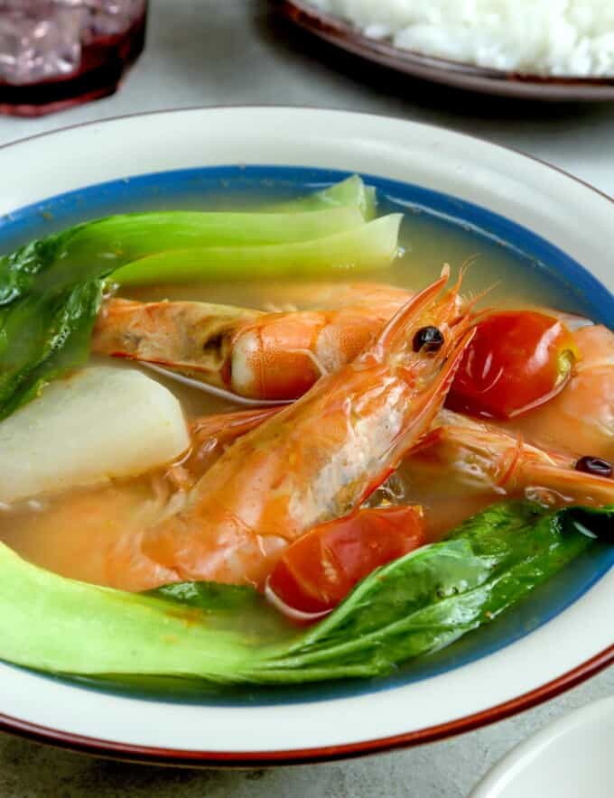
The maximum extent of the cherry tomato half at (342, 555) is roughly 37 mm.
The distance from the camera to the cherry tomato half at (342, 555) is 376 mm.
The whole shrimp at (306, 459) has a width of 28 mm.
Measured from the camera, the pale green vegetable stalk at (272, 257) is 479 mm away.
